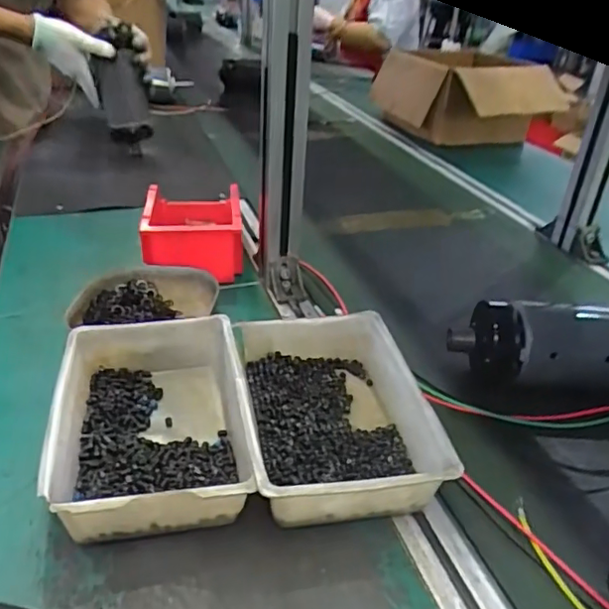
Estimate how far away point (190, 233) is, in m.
0.703
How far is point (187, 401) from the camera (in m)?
0.428
